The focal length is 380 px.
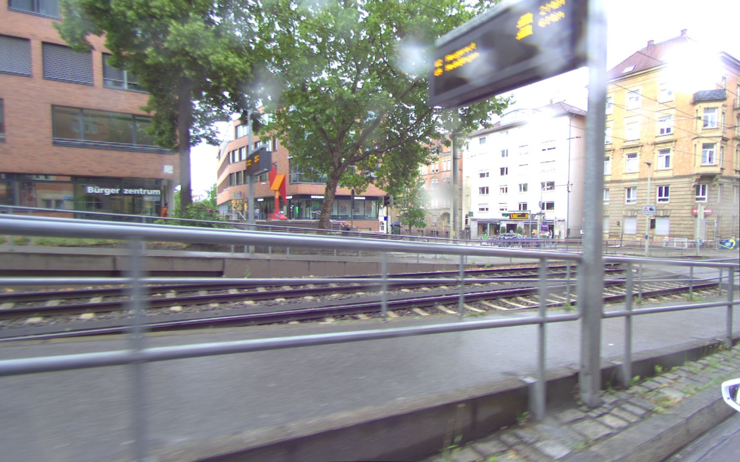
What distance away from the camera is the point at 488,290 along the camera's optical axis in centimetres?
917

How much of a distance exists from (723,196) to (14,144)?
6243 cm

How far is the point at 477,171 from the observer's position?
6583cm

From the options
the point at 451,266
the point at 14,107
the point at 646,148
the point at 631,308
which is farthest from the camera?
the point at 646,148

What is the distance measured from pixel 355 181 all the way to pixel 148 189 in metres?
13.4

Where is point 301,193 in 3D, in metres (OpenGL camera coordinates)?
(-8.35, 4.57, -44.69)

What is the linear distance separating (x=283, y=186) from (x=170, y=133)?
21.6 metres

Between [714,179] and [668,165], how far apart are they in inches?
184

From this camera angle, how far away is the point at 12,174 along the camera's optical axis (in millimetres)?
20687

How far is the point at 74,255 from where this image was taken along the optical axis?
8379 millimetres

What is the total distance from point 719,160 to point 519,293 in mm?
47862

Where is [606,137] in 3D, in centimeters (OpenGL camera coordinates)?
(164, 65, -267)

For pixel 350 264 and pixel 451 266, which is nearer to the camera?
pixel 350 264

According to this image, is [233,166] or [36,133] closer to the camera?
[36,133]

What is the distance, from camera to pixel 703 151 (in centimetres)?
3957

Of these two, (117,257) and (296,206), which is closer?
(117,257)

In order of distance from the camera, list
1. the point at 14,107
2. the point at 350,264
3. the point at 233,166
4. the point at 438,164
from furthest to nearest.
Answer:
the point at 438,164, the point at 233,166, the point at 14,107, the point at 350,264

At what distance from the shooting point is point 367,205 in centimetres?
5027

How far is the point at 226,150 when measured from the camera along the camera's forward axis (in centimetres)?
5938

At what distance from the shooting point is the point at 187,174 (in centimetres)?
1594

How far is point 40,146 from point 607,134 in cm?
2737

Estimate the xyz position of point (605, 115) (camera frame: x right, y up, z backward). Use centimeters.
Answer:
(167, 82, -272)

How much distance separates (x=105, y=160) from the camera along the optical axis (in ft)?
74.0
